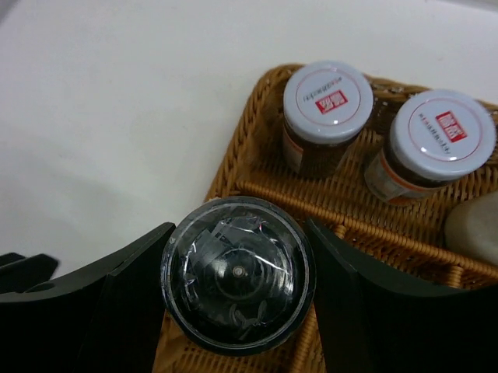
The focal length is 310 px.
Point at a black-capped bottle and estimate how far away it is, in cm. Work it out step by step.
Position in the image: (233, 283)
Edges: (237, 196), (237, 355)
Size in the image = 355 − 196 = 159 px
Real size ≈ 6.0 cm
Depth = focal length × real size / size in the image = 310 × 6.0 / 159 = 11.7 cm
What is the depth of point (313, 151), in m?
0.230
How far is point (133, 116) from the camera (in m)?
0.347
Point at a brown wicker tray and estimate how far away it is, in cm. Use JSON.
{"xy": [237, 164], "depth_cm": 25.2}
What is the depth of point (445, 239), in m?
0.263
